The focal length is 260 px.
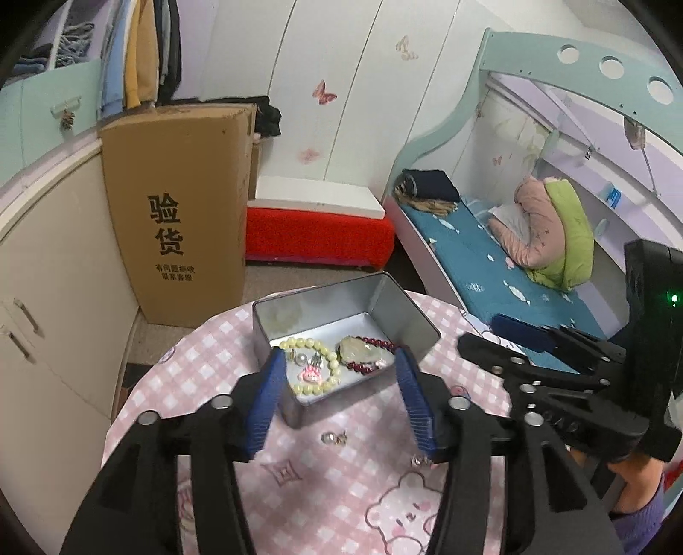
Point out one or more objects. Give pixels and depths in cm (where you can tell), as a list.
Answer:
- pink charm [310, 375]: 23.5 cm
- pale translucent stone pendant [357, 350]: 26.0 cm
- dark red bead bracelet [378, 343]
- small pearl stud [328, 437]: 20.0 cm
- pale yellow-green bead bracelet [333, 376]

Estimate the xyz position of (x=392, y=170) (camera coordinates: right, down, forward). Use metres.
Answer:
(0.288, -0.686, 1.437)

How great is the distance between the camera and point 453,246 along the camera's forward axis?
114.5cm

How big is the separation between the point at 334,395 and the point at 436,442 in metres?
0.120

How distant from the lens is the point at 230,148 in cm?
56.1

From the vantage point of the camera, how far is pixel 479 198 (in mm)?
1665

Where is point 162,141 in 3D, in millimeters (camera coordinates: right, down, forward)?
(-463, -372, 481)

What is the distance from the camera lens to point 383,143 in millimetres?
1318

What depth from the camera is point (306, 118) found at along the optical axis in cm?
115.0

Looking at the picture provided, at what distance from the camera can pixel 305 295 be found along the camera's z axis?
22.9cm

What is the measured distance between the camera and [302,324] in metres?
0.263

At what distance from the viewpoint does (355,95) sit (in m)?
1.098

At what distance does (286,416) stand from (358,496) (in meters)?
0.092

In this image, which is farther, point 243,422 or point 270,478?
point 270,478

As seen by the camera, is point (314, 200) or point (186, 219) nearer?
point (186, 219)

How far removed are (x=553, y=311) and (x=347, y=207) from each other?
46.18 inches

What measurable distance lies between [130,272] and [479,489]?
1075mm

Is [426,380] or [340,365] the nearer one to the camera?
[426,380]
